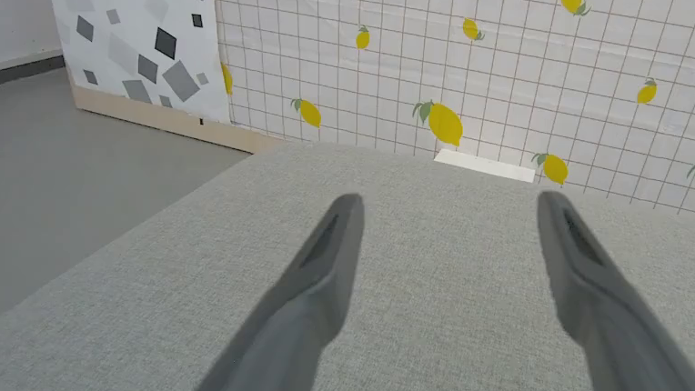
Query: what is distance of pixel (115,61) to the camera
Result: 1.35 metres
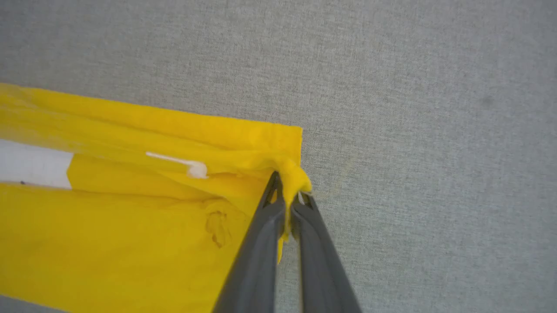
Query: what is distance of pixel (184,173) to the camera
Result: 0.12 metres
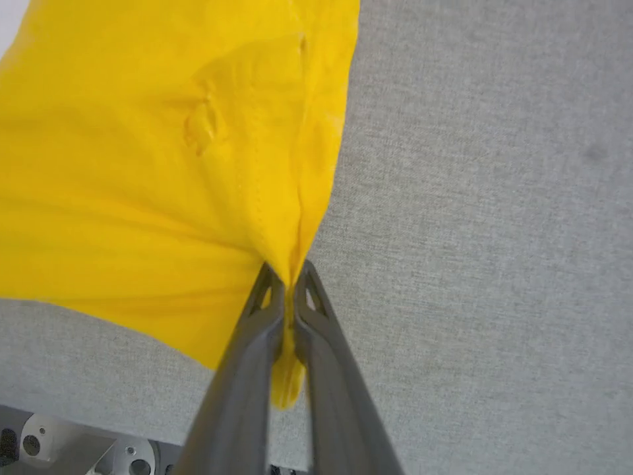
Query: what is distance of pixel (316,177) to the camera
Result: 0.13 metres
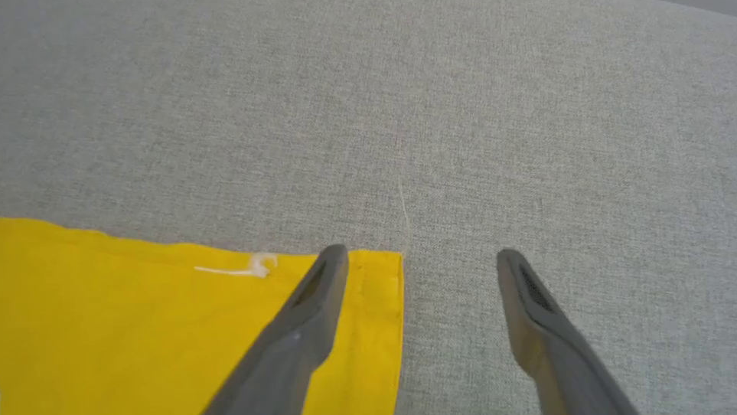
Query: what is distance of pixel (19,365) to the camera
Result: 0.15 metres
